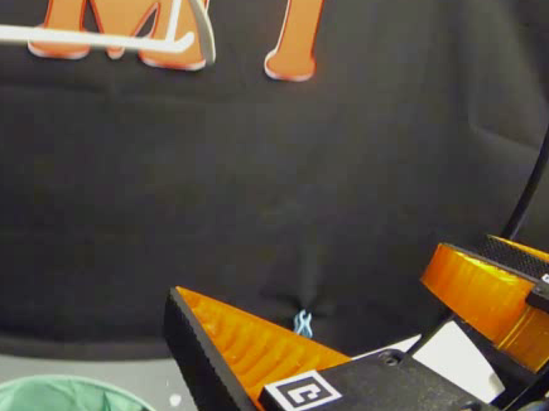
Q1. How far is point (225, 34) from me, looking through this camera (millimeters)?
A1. 675

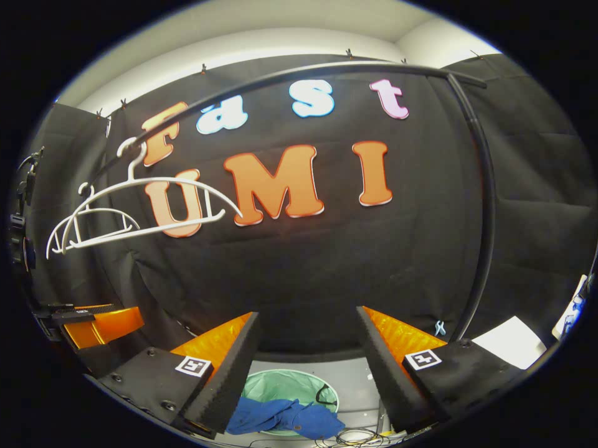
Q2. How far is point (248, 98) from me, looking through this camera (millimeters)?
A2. 688

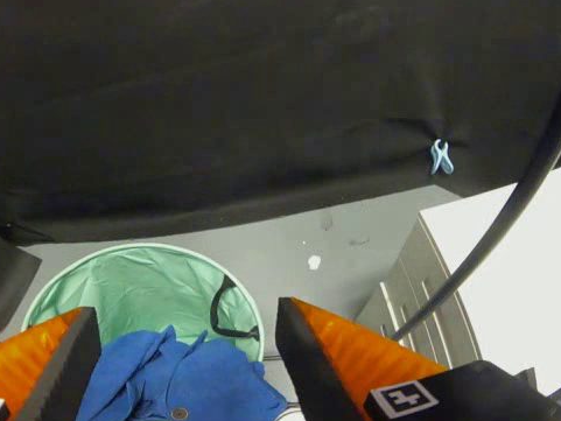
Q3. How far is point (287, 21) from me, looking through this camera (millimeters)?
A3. 706

